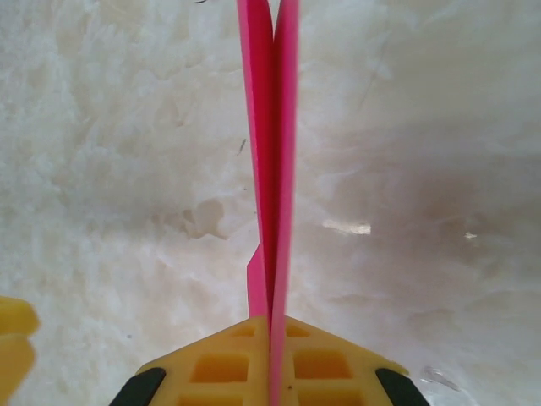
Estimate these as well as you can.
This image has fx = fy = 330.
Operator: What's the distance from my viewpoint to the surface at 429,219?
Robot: 6 inches
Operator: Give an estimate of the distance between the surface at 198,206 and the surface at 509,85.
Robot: 7 inches
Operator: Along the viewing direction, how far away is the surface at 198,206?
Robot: 9 inches
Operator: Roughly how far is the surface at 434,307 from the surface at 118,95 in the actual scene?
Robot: 12 inches
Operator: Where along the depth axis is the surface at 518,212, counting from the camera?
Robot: 5 inches
